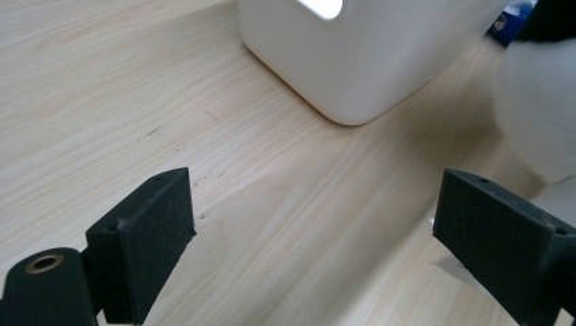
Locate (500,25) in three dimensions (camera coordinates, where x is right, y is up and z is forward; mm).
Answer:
(277, 180, 381)

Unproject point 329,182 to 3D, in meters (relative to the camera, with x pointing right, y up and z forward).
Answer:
(0.032, -0.015, 0.229)

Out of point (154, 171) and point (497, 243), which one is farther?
point (154, 171)

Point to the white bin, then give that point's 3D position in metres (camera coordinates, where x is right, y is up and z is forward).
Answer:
(367, 61), at (0.053, 0.068, 0.197)

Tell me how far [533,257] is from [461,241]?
0.075 ft

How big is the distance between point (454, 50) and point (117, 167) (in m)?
0.321

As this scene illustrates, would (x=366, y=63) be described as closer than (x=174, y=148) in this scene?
Yes

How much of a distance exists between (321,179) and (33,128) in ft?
0.715

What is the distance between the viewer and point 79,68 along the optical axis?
25.5 cm

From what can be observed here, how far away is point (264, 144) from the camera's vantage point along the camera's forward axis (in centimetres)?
24.0

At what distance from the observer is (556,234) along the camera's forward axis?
0.062 metres

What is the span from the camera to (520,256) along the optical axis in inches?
2.69

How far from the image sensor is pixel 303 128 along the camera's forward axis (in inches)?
10.05

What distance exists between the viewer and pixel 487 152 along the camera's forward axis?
27.3 cm

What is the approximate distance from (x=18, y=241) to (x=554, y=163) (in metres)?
0.309

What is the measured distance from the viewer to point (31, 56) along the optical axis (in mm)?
255

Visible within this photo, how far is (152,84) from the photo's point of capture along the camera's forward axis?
257mm
